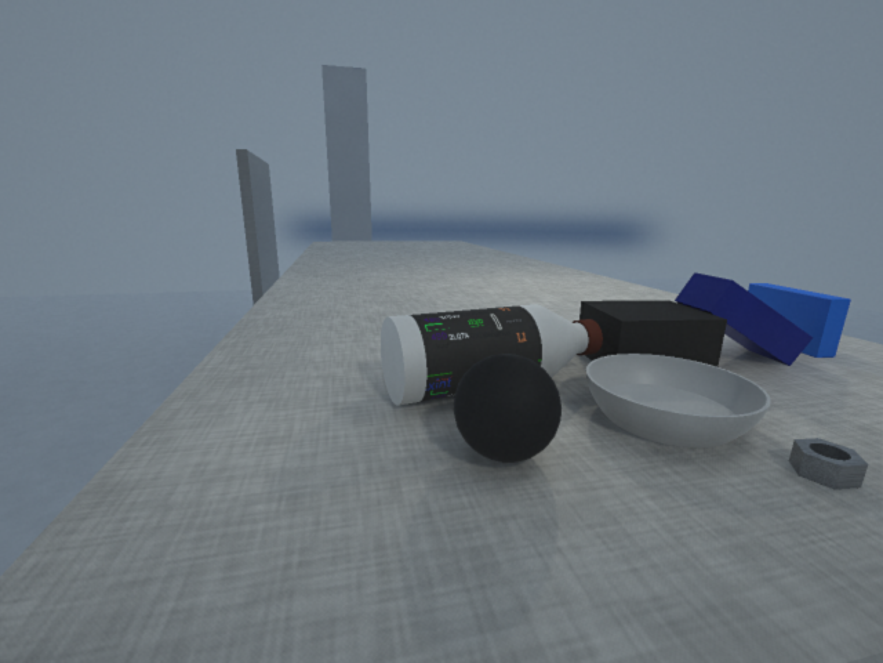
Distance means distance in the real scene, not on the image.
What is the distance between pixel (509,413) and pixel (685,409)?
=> about 154 millimetres
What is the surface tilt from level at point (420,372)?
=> about 88 deg
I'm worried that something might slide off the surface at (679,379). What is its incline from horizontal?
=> about 61 deg
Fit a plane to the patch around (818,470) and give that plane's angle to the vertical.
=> about 0 deg
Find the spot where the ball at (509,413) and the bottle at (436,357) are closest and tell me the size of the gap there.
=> about 29 millimetres
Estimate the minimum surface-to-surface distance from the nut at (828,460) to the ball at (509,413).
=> about 126 millimetres
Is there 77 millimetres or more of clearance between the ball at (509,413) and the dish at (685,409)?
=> no
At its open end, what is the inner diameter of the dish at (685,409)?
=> about 103 millimetres
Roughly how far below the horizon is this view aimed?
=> about 16 deg
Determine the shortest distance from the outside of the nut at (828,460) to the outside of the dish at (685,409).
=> about 17 millimetres
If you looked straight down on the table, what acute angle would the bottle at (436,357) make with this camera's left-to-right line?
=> about 22 deg
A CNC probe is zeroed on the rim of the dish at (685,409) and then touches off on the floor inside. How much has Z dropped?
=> about 21 millimetres
